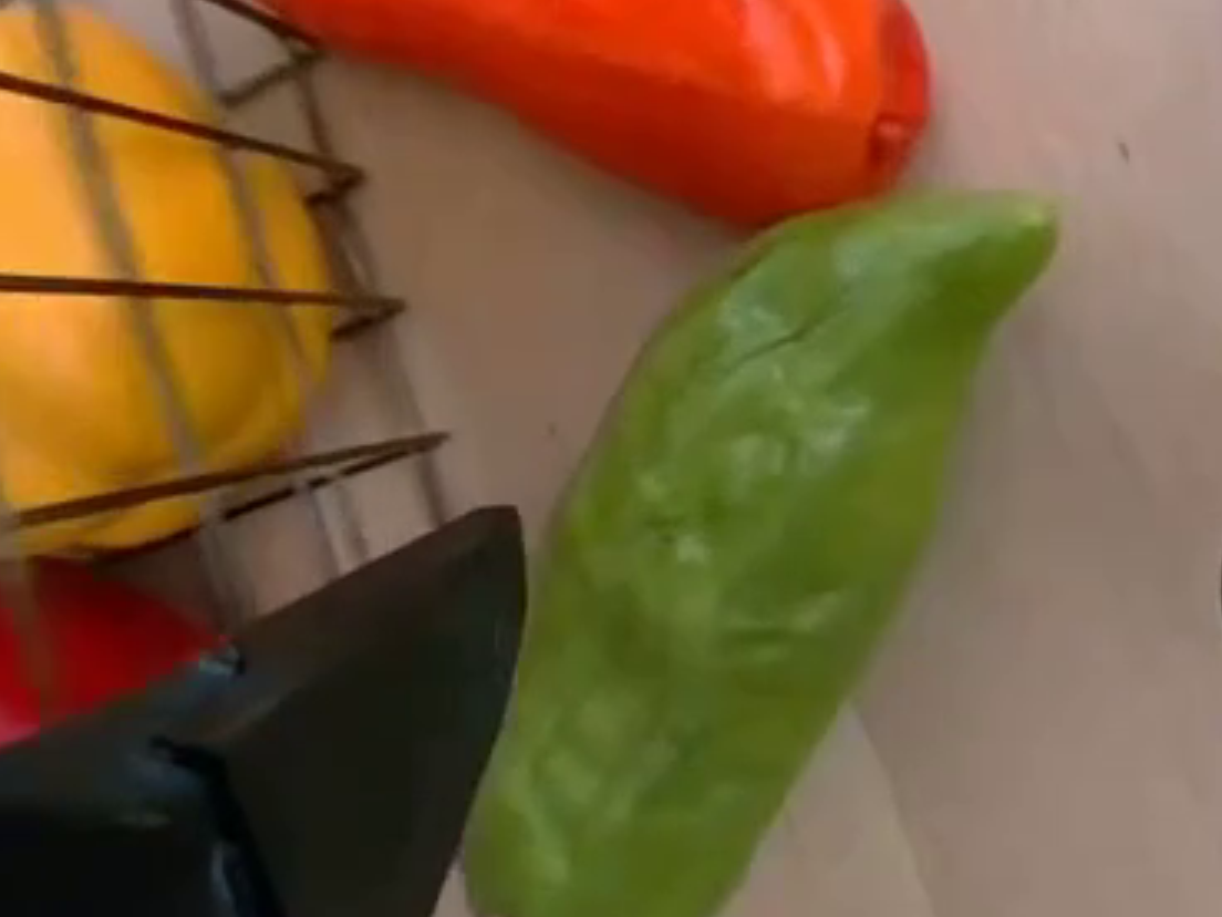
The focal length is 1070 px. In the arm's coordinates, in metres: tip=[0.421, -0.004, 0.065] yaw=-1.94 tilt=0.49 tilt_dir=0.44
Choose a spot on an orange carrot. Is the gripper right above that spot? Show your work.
Orange carrot: pixel (582, 31)
Going straight down, the gripper lands at: (951, 517)
Error right in the image ≈ -0.052 m
Error up in the image ≈ 0.067 m
Image right, in the arm's axes = (cos(yaw), sin(yaw)) = (cos(-1.94), sin(-1.94)) = (-0.361, -0.933)
Image up, in the arm's axes = (-sin(yaw), cos(yaw)) = (0.933, -0.361)
Move = error right × image right + error up × image up = -0.052 × (-0.361, -0.933) + 0.067 × (0.933, -0.361) = (0.081, 0.024) m
New position = tip + move = (0.421, -0.004) + (0.081, 0.024) = (0.502, 0.020) m
Distance to move = √(0.081² + 0.024²) = 0.084 m
Lined up (within 0.02 m)? 0.084 ≥ 0.02, so no
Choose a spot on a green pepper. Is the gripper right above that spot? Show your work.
Green pepper: pixel (755, 549)
Going straight down, the gripper lands at: (951, 517)
Error right in the image ≈ -0.020 m
Error up in the image ≈ -0.003 m
Image right, in the arm's axes = (cos(yaw), sin(yaw)) = (cos(-1.94), sin(-1.94)) = (-0.361, -0.933)
Image up, in the arm's axes = (-sin(yaw), cos(yaw)) = (0.933, -0.361)
Move = error right × image right + error up × image up = -0.020 × (-0.361, -0.933) + (-0.003) × (0.933, -0.361) = (0.004, 0.020) m
New position = tip + move = (0.421, -0.004) + (0.004, 0.020) = (0.425, 0.016) m
Distance to move = √(0.004² + 0.020²) = 0.02040 m
Lined up (within 0.02 m)? 0.02040 ≥ 0.02, so no
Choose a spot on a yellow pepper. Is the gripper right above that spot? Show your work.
Yellow pepper: pixel (14, 210)
Going straight down, the gripper lands at: (951, 517)
Error right in the image ≈ -0.123 m
Error up in the image ≈ 0.041 m
Image right, in the arm's axes = (cos(yaw), sin(yaw)) = (cos(-1.94), sin(-1.94)) = (-0.361, -0.933)
Image up, in the arm's axes = (-sin(yaw), cos(yaw)) = (0.933, -0.361)
Move = error right × image right + error up × image up = -0.123 × (-0.361, -0.933) + 0.041 × (0.933, -0.361) = (0.083, 0.100) m
New position = tip + move = (0.421, -0.004) + (0.083, 0.100) = (0.504, 0.096) m
Distance to move = √(0.083² + 0.100²) = 0.130 m
Lined up (within 0.02 m)? 0.130 ≥ 0.02, so no
